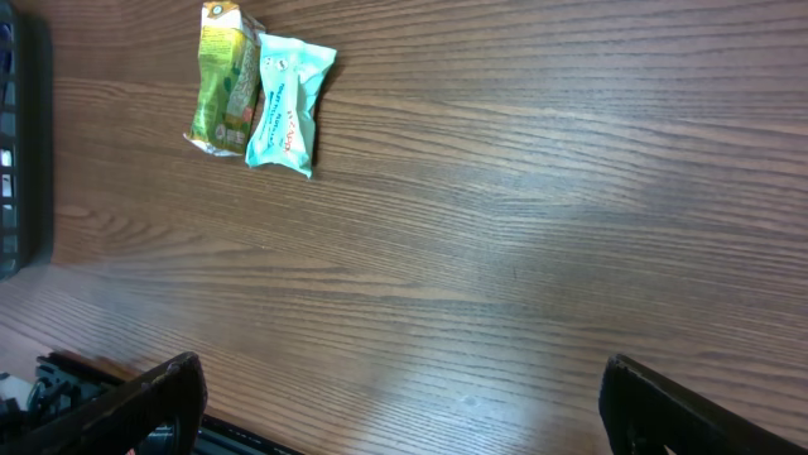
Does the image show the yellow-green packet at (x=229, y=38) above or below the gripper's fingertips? Above
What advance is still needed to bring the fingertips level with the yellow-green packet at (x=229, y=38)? About 13 in
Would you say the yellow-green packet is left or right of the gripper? Left
